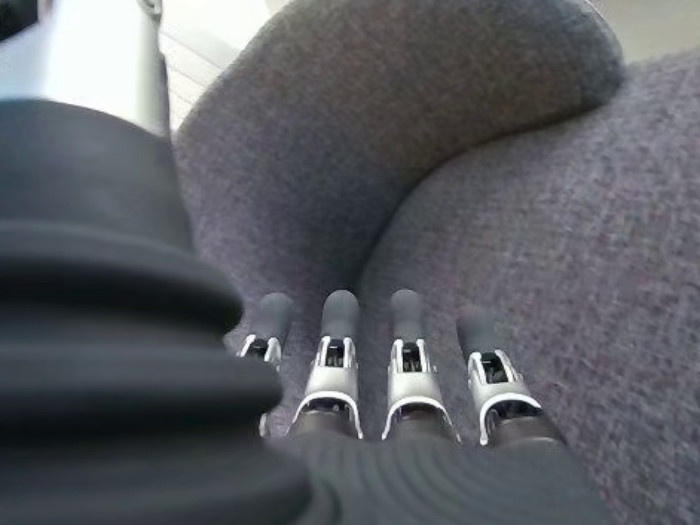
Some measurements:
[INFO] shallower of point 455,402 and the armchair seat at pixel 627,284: armchair seat at pixel 627,284
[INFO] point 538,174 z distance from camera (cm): 54.8
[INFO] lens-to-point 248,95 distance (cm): 73.5
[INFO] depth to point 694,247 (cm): 37.3
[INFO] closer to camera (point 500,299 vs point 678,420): point 678,420
